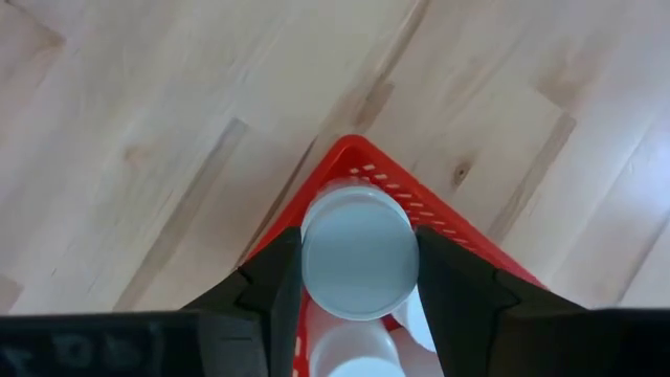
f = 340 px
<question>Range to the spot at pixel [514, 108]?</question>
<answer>0.201 metres.</answer>
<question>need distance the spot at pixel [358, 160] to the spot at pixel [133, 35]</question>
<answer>0.133 metres.</answer>
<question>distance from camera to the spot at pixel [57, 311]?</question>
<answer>0.180 metres.</answer>
